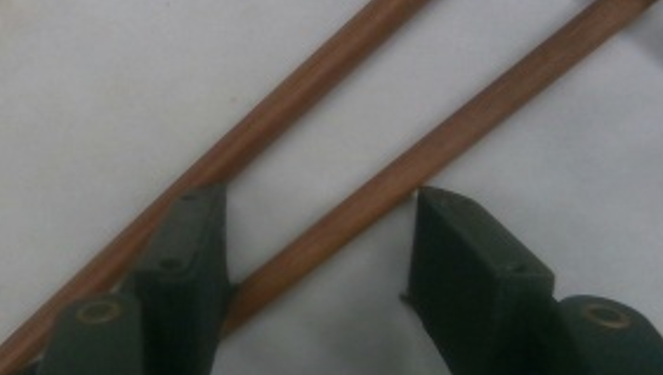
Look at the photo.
<question>how far the spot at 503,237 from the spot at 449,211
Use inches. Leave out the unit.</question>
<answer>0.4</answer>
<question>how far the spot at 616,251 from the spot at 414,34
Use inches. Leave out the unit.</question>
<answer>2.5</answer>
<question>how far the spot at 362,366 from the spot at 86,38
Use inches. Leave out the unit.</question>
<answer>3.6</answer>
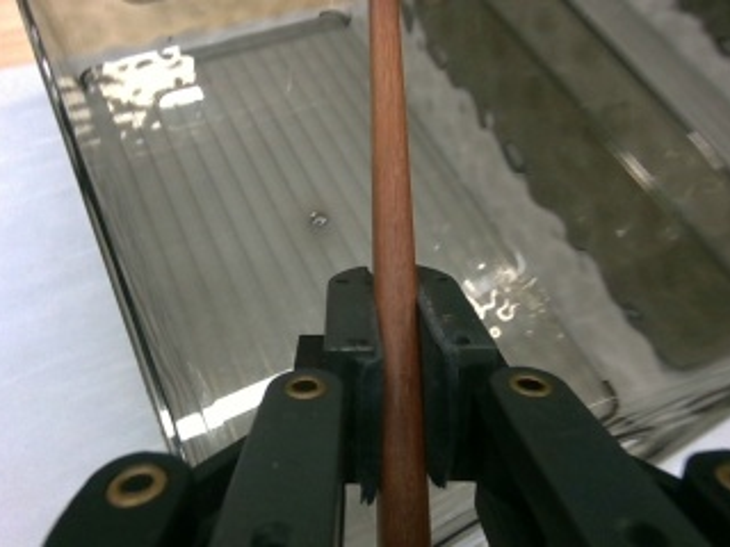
<question>how far the spot at 425,386 from the spot at 217,71
Use inches. Leave out the unit.</question>
<answer>9.0</answer>
<question>how far the spot at 550,188 from the spot at 7,470
Use inches. Leave out the unit.</question>
<answer>8.6</answer>
<question>how far the spot at 231,219 from the spot at 523,384
Use inches. Leave out the unit.</question>
<answer>6.6</answer>
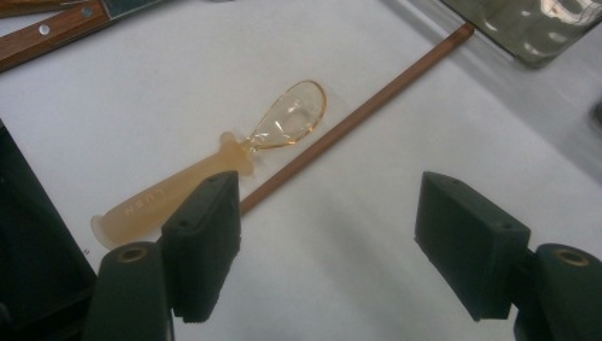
<question>how far the spot at 247,260 from the spot at 27,40
Use inches. Leave out the unit.</question>
<answer>7.2</answer>
<question>how far the spot at 196,218 from the spot at 19,218
Use inches. Leave out the unit.</question>
<answer>6.8</answer>
<question>how far the spot at 173,121 from the spot at 47,245
Use inches. Leave out the unit.</question>
<answer>3.8</answer>
